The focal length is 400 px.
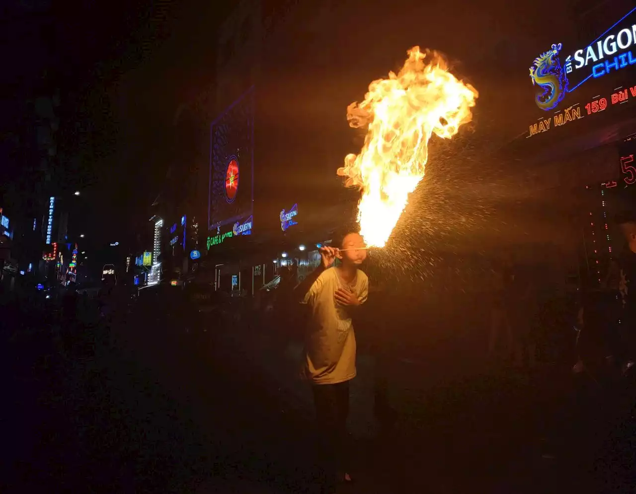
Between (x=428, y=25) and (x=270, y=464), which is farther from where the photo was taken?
(x=428, y=25)

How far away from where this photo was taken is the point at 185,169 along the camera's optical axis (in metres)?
50.7

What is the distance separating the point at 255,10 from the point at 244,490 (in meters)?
38.6

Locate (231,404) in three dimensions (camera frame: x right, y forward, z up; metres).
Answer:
(-1.22, 5.70, -2.23)

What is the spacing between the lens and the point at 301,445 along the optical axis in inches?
167

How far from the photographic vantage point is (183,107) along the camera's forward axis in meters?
50.9

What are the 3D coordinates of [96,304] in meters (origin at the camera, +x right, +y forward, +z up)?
(-10.97, 19.97, -2.83)

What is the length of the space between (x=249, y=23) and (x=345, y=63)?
1947 cm

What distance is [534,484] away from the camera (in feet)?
10.9

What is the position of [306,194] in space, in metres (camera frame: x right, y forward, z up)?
(-0.70, 25.44, 3.32)

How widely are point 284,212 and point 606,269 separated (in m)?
16.9

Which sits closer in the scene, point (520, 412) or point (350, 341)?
point (350, 341)

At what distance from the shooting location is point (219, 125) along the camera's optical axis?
36.6 metres

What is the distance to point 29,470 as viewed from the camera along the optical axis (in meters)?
3.61

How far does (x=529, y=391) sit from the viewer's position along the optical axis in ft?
19.0

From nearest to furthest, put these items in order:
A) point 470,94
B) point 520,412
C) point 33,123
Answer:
point 520,412, point 470,94, point 33,123

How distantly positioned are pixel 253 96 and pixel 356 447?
29402 mm

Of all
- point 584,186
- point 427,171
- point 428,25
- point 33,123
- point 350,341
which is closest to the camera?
point 350,341

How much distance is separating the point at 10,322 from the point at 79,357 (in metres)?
6.02

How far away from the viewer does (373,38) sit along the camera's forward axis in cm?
1767

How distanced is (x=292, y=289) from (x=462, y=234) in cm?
803

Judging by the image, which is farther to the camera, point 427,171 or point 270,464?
point 427,171

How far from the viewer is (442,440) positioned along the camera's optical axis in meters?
4.29
